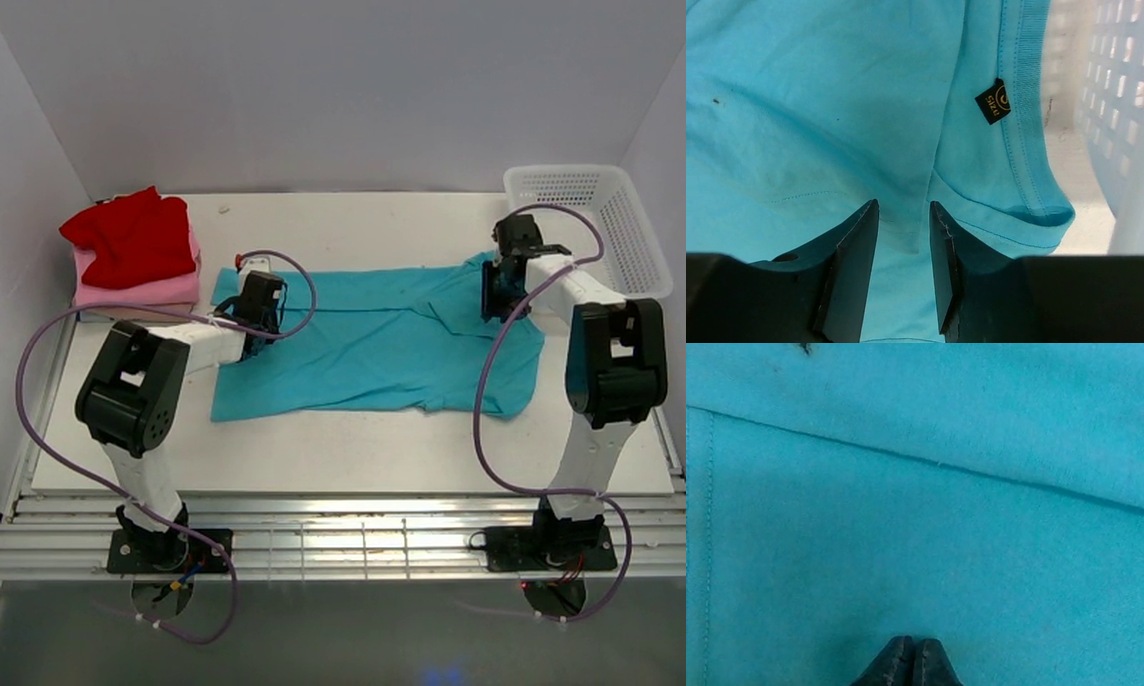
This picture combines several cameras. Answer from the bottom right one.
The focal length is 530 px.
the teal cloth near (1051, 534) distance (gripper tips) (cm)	5.1
